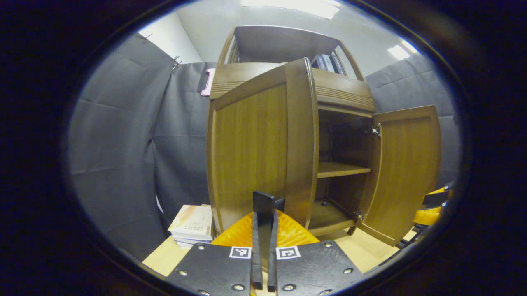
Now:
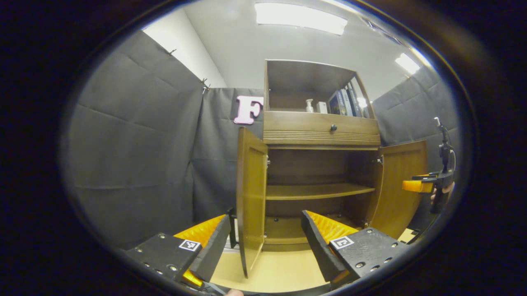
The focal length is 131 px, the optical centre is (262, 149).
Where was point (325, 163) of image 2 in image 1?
hidden
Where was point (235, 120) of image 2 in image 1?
[202, 92]
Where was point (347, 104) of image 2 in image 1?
[330, 68]
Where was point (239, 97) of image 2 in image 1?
[209, 69]
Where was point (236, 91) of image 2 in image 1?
[207, 64]
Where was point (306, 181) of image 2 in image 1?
hidden
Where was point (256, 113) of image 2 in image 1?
hidden
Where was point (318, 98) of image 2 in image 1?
hidden
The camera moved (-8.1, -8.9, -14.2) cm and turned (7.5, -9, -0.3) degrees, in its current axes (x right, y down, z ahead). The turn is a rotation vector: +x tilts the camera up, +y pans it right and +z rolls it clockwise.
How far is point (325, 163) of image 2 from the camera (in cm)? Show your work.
Match in image 1: hidden, so can't triangulate
Depth by eye ≈ 79.7 cm
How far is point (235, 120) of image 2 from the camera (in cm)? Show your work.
Match in image 1: (202, 92)
Lens distortion: too large to triangulate
Depth by eye ≈ 113.9 cm
